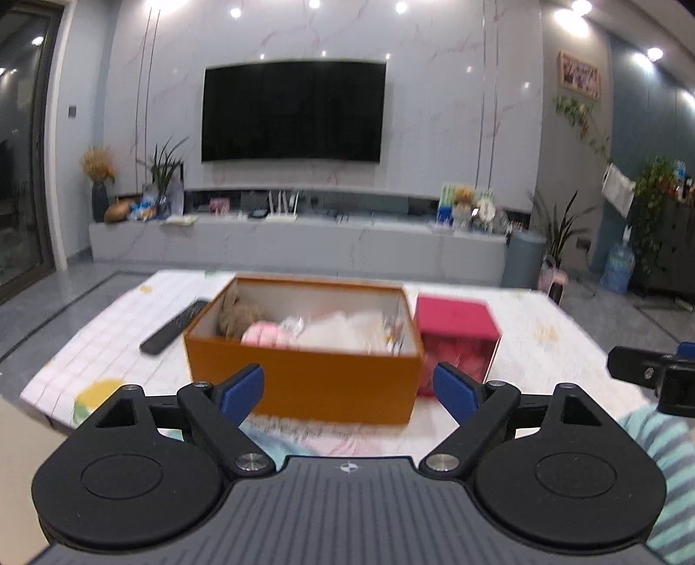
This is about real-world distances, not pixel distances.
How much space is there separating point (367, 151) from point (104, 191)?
2.072 meters

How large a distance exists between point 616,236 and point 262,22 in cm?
319.8

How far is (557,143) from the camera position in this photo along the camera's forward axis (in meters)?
1.786

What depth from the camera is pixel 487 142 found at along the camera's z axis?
1847mm

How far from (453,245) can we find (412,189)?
467mm

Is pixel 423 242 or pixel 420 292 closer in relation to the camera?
pixel 420 292

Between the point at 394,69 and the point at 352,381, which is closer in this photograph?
the point at 352,381

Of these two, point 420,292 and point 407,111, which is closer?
point 420,292

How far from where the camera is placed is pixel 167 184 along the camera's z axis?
6.524 feet

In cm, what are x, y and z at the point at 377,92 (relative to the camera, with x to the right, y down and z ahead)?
(19.2, -122.3, 168.7)

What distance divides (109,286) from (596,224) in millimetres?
3603

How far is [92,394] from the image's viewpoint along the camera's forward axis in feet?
1.167

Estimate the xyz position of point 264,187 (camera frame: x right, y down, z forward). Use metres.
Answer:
(-0.551, -0.719, 2.063)

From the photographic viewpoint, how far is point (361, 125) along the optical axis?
1.788 metres

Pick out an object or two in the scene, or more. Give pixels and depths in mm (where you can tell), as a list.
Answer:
- pale pastel cloth [304,435]: 370 mm
- red box [454,322]: 418 mm
- striped sleeve [665,456]
- white patterned table [534,339]: 602 mm
- brown plush toy [237,320]: 426 mm
- black remote [174,326]: 538 mm

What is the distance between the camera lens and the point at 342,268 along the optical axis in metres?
2.011

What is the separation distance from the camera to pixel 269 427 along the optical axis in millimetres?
375

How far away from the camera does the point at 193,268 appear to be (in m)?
2.058
